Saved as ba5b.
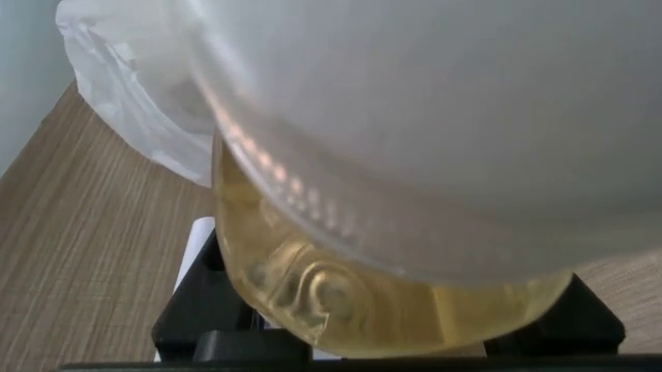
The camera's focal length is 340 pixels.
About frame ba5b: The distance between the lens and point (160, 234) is 20.5 centimetres.
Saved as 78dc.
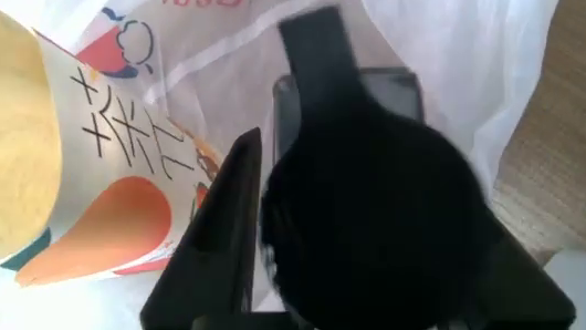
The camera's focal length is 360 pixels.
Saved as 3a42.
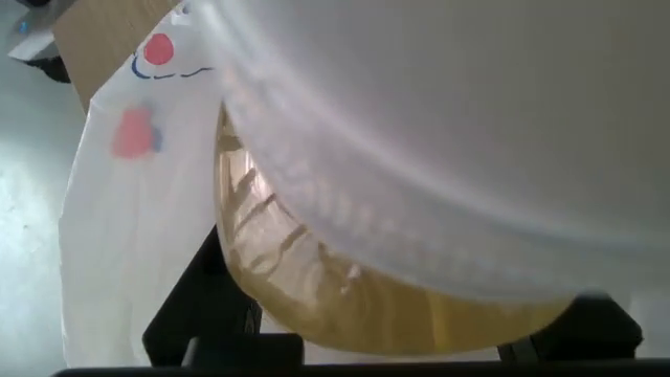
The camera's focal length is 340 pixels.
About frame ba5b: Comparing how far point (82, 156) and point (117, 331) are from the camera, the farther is point (82, 156).
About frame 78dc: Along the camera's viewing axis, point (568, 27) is 16.8 centimetres out.
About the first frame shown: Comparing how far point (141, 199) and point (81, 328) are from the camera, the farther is point (141, 199).
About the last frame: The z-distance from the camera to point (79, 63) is 32.7 centimetres.
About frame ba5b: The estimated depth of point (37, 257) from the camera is 17.5 centimetres.
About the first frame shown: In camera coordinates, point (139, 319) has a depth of 17.3 centimetres.
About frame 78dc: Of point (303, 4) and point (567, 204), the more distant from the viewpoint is point (303, 4).
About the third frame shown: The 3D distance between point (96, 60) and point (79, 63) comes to 2.4 centimetres.
